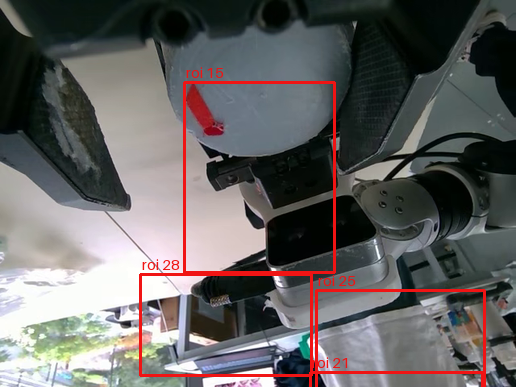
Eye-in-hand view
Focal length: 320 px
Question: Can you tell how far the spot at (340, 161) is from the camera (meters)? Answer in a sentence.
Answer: The camera sees the spot at (340, 161) at a depth of 0.098m.

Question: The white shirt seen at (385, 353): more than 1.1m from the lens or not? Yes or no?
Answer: no

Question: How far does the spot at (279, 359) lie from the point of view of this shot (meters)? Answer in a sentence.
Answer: The range from the camera to the spot at (279, 359) is 1.321m.

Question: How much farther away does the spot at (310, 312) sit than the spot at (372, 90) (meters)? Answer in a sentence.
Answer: The extra depth of the spot at (310, 312) over the spot at (372, 90) is 0.041m.

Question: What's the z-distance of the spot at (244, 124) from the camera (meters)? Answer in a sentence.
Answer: Seen from the camera, the spot at (244, 124) lies at a depth of 0.092m.

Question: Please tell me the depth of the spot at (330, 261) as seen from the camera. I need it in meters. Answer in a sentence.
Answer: The distance between the lens and the spot at (330, 261) is 0.110m.

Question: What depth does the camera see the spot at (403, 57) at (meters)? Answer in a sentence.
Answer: In camera coordinates, the spot at (403, 57) has a depth of 0.061m.

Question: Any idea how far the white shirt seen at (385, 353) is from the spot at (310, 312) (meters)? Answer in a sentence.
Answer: The straight-line distance between the white shirt seen at (385, 353) and the spot at (310, 312) is 0.940m.

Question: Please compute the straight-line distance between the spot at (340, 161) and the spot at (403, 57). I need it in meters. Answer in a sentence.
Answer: A straight line from the spot at (340, 161) to the spot at (403, 57) would be 0.041m long.

